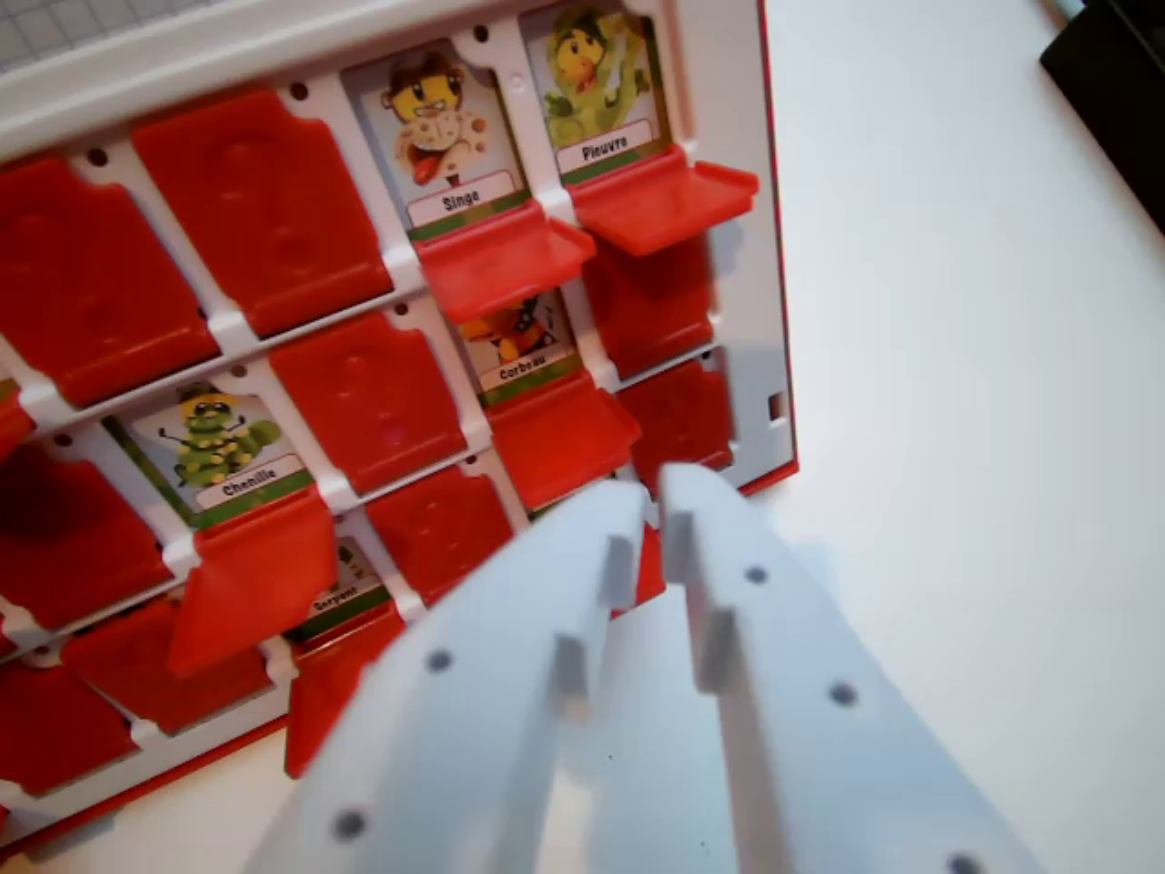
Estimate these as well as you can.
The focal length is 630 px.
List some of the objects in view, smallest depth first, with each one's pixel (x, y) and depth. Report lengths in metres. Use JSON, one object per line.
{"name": "cartoon character card", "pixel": [435, 124], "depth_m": 0.113}
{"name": "cartoon character card", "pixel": [597, 77], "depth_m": 0.120}
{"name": "cartoon character card", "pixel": [213, 456], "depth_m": 0.126}
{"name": "cartoon character card", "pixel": [512, 350], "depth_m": 0.139}
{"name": "cartoon character card", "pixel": [357, 589], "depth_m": 0.151}
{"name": "black plastic object", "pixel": [1107, 62], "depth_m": 0.218}

